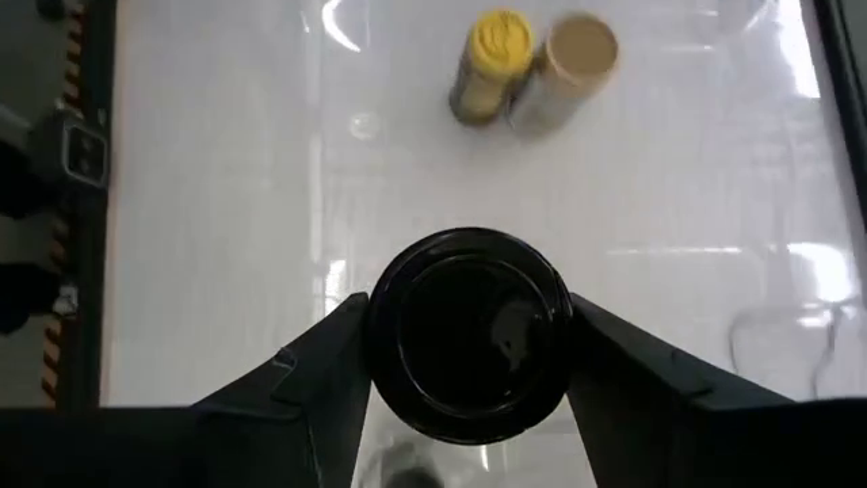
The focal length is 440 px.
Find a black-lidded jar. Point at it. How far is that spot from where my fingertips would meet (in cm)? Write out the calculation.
Where the fingertips would meet: pixel (473, 318), depth ≈ 10.9 cm
Black-lidded jar: pixel (466, 332), depth ≈ 9.1 cm
Ahead = object depth − fingertip depth = 9.1 − 10.9 = -1.8 cm
Right of the fingertips ≈ -0.3 cm
Down from the fingertips ≈ 0.0 cm
Total distance = √(ahead² + right² + down²) = √((-1.8)² + (-0.3)² + 0.0²) = 1.8 cm
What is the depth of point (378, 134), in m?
0.412
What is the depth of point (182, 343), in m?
0.367
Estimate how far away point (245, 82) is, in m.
0.408
